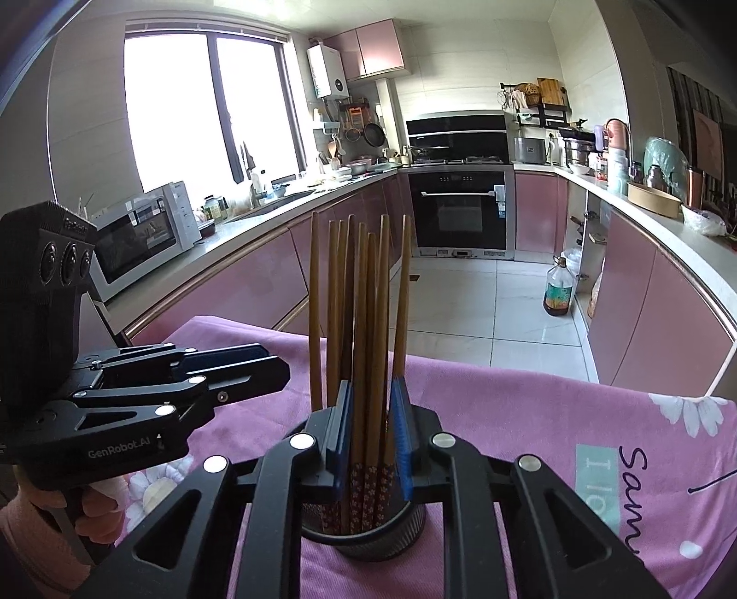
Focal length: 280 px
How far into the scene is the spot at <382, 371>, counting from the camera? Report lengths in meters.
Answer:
~0.150 meters
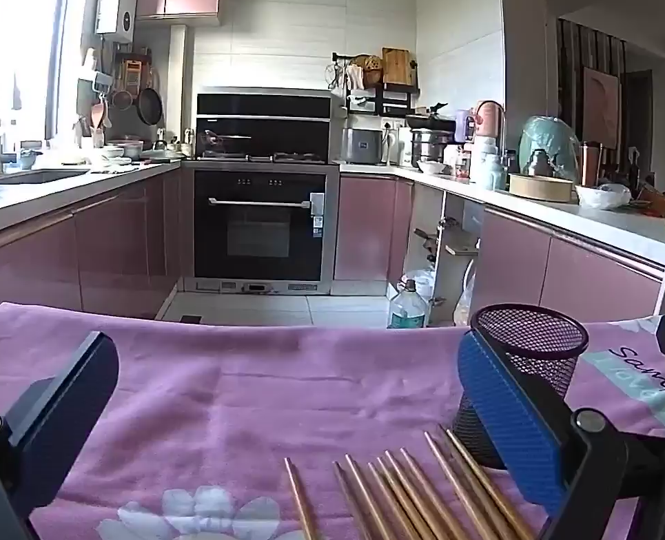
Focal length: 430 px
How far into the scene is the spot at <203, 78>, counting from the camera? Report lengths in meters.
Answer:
~2.570 meters
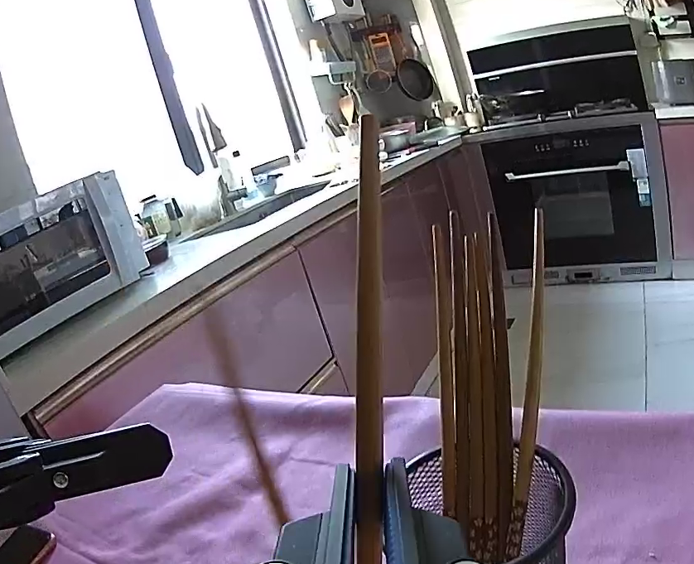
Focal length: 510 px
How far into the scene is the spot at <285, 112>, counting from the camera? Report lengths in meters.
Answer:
~2.383 meters
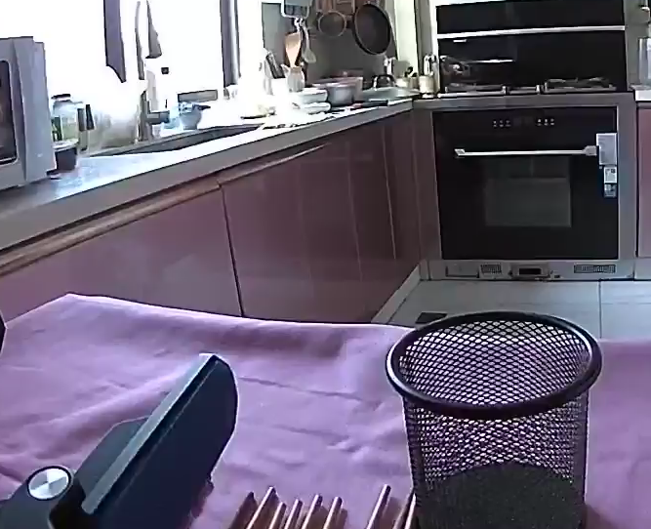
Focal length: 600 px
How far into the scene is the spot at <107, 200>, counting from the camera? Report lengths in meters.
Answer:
~0.907 meters
